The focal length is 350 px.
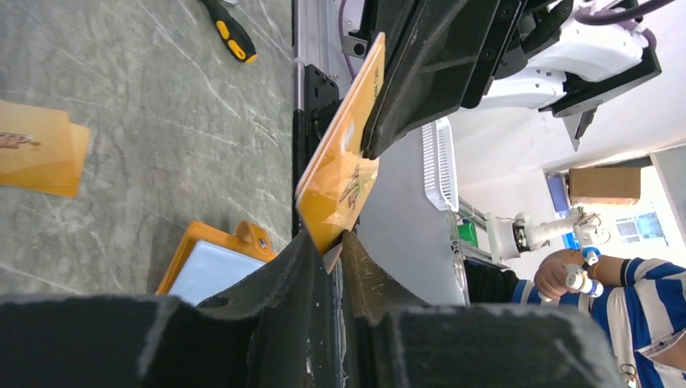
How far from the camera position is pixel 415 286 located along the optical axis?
0.612 metres

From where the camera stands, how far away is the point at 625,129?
180.2 cm

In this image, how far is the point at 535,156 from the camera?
205.4cm

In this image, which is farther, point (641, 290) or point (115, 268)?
point (641, 290)

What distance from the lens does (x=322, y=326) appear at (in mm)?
396

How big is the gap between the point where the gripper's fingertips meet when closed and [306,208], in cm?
4.4

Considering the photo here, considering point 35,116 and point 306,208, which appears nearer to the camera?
point 306,208

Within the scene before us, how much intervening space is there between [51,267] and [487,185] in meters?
2.491

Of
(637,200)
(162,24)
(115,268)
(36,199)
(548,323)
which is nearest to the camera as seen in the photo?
(548,323)

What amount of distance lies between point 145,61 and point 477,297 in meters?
1.056

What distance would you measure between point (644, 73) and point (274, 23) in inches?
17.44

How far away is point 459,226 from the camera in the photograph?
0.893 m

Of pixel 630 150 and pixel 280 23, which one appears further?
pixel 630 150

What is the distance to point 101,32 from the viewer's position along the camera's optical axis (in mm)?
277

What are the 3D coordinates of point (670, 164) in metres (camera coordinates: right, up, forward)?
(1.938, 0.187, 2.041)

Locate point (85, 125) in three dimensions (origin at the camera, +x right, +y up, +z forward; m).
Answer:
(-0.187, 0.051, 0.251)

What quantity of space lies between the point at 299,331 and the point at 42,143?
239 mm

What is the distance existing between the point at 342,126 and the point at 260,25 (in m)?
0.407

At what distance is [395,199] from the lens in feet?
2.070

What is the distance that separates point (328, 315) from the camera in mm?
408

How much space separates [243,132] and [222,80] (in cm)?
5.9

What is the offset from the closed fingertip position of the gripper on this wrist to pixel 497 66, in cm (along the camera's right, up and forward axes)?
(8.1, 8.0, 1.8)

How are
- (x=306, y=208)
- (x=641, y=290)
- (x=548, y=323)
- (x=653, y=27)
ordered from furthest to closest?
(x=653, y=27), (x=641, y=290), (x=306, y=208), (x=548, y=323)

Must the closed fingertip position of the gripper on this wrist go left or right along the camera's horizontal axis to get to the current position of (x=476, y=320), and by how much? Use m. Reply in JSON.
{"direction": "right", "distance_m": 0.019}

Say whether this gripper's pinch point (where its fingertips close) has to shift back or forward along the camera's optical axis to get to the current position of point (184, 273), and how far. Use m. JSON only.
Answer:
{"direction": "forward", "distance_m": 0.107}

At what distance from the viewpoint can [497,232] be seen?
40.07 inches

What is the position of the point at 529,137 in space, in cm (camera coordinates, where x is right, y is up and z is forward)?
(97.7, 30.9, 181.0)
